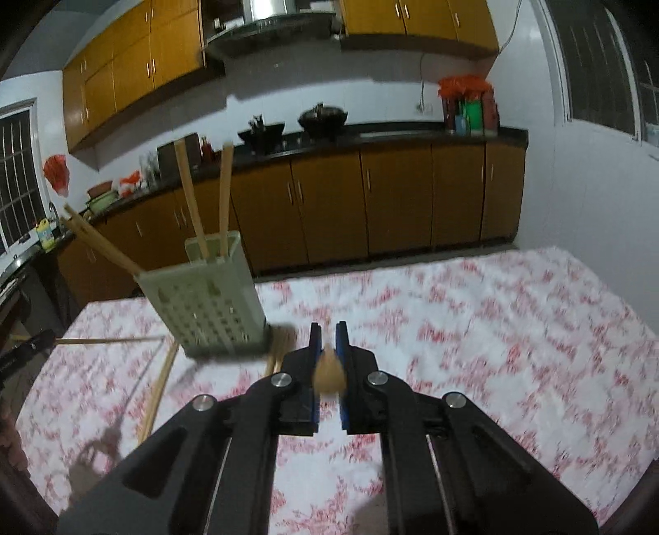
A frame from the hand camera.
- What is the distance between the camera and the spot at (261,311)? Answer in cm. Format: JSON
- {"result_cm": 31.6}
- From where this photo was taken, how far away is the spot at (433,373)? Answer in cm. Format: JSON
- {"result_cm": 24.4}
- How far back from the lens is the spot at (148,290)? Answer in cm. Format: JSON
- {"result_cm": 23.9}
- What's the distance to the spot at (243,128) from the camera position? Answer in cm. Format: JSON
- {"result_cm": 164.3}
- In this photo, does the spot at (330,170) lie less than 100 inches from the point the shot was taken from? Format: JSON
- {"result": true}
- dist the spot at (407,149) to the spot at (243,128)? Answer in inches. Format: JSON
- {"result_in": 48.3}
